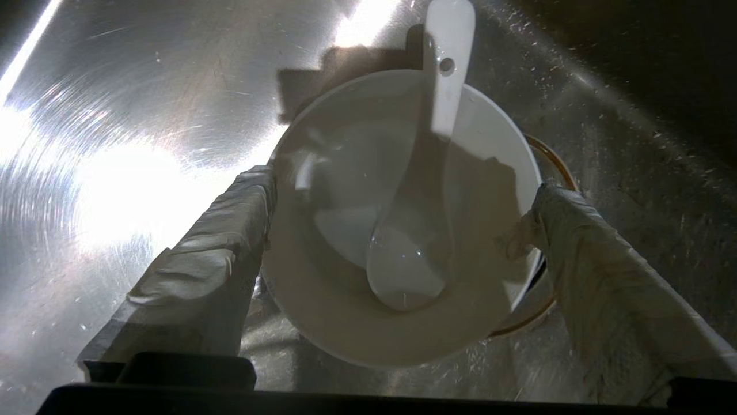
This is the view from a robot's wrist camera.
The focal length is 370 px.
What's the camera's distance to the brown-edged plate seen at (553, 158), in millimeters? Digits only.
220

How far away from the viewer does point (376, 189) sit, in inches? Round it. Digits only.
8

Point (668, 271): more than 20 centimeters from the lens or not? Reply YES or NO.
YES

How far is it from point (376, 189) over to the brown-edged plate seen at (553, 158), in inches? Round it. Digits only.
4

